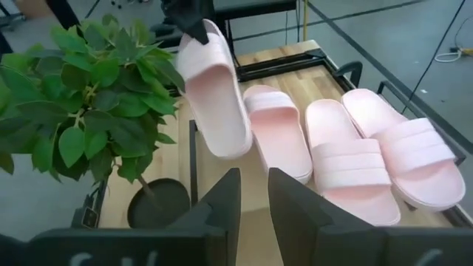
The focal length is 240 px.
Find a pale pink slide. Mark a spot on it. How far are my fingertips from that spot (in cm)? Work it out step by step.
Where the fingertips would meet: at (257, 175), depth ≈ 10.9 cm
Pale pink slide: at (417, 154), depth ≈ 34.2 cm
Forward = object depth - fingertip depth = 34.2 - 10.9 = 23.3 cm
Right of the fingertips ≈ 25.3 cm
Down from the fingertips ≈ 1.1 cm
Total distance = √(forward² + right² + down²) = √(23.3² + 25.3² + 1.1²) = 34.4 cm
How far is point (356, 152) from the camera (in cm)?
35.0
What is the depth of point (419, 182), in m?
0.341
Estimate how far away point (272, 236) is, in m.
0.345
